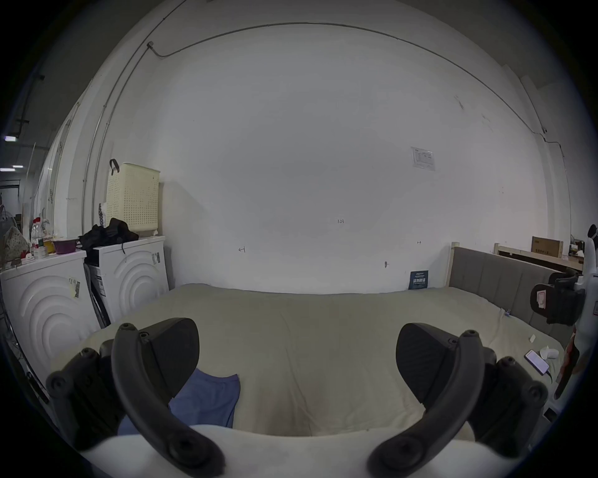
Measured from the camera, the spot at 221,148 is 107.3 cm away.
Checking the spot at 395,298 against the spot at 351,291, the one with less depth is the spot at 395,298.
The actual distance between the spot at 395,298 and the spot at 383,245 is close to 36.2 cm.
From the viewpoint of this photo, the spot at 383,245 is 111.4 cm away.
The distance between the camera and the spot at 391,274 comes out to 113.0 cm.
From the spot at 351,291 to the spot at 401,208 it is 67.0 cm.
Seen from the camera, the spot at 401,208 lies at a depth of 108.6 cm.
